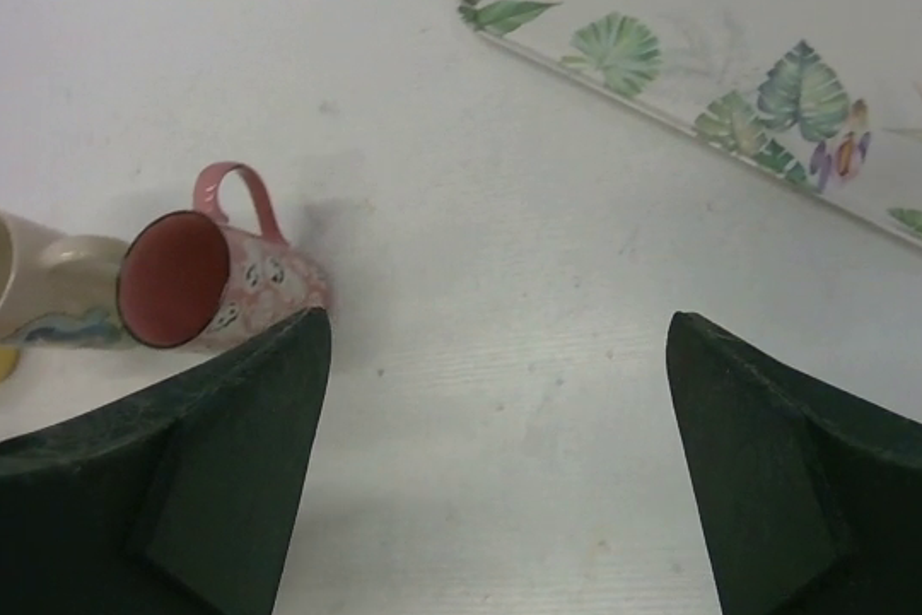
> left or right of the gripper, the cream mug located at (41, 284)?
Left, no doubt.
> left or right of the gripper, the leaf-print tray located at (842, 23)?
Right, no doubt.
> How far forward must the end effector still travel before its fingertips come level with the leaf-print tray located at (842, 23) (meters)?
The leaf-print tray located at (842, 23): 0.309 m.
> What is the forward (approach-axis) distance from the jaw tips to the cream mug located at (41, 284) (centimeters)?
Around 18.7 cm forward.
